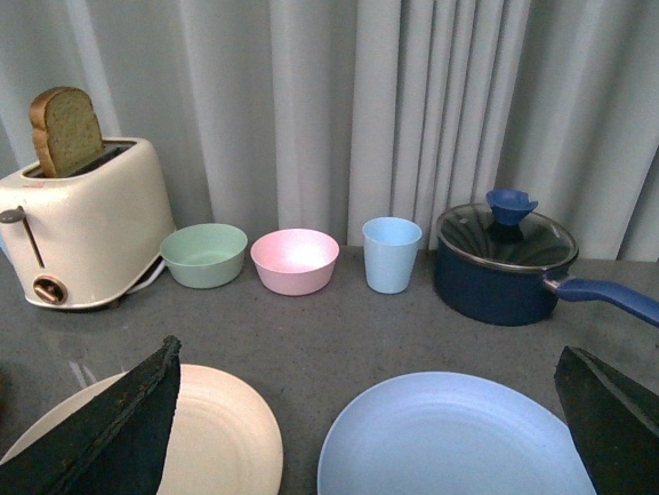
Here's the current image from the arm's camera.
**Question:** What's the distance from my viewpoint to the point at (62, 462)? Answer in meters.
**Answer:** 0.06

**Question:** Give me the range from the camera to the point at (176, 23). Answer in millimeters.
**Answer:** 582

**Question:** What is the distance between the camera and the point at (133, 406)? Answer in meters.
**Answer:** 0.08

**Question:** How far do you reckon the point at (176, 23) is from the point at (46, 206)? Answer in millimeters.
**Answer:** 285

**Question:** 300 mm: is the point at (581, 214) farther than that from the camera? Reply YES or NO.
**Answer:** YES.

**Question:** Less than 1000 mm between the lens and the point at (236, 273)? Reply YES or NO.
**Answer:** YES.

